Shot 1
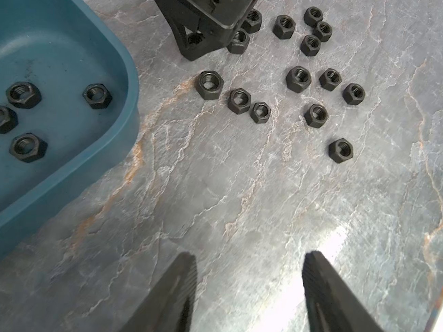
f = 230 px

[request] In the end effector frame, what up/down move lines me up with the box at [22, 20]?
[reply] 8.0 cm up
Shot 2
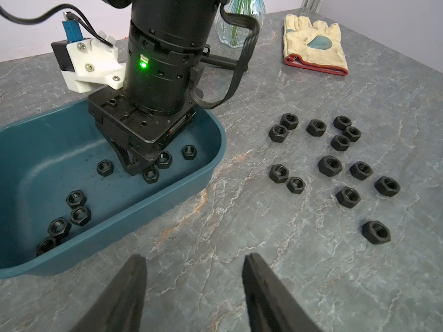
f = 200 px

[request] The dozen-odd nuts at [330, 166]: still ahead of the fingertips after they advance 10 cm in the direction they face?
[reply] yes
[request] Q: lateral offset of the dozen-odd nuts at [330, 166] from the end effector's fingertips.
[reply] 19.2 cm to the right
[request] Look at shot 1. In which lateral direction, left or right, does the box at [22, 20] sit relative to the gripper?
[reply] left
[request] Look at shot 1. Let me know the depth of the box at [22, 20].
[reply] 18.8 cm
